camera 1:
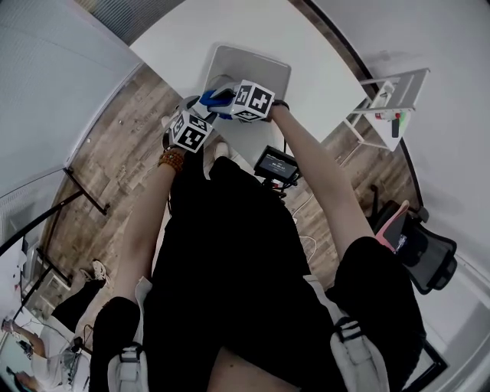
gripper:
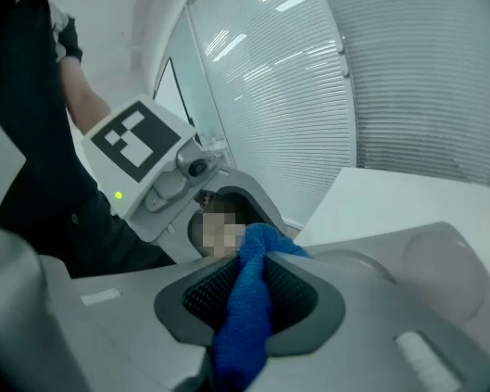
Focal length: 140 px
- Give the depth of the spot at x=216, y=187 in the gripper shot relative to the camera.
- The spot at x=216, y=187 in the gripper shot is at a depth of 0.136 m.
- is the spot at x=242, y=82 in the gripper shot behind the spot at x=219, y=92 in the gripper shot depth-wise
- No
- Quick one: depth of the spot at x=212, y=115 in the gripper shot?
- The z-distance from the camera to the spot at x=212, y=115 in the gripper shot is 1.208 m.
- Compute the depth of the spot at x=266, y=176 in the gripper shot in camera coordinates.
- The spot at x=266, y=176 in the gripper shot lies at roughly 1.138 m from the camera.
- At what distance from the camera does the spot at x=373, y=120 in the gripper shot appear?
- The camera depth at the spot at x=373, y=120 in the gripper shot is 0.400 m.
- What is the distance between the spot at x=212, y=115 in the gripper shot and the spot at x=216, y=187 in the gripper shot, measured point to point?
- From the spot at x=212, y=115 in the gripper shot to the spot at x=216, y=187 in the gripper shot it is 1.347 m.
